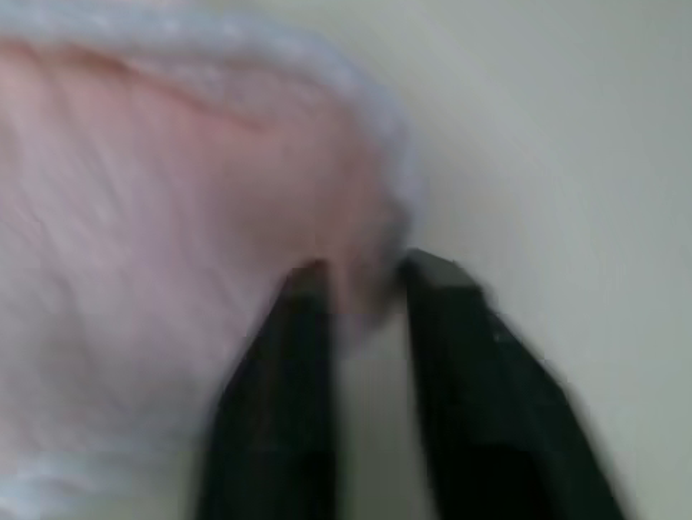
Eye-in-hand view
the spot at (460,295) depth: 3.1in
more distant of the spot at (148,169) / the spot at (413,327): The spot at (148,169)
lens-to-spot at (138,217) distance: 3.9in
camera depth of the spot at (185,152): 4.1in
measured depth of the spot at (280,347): 2.8in
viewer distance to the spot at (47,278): 3.5in
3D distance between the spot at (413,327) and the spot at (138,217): 2.1in
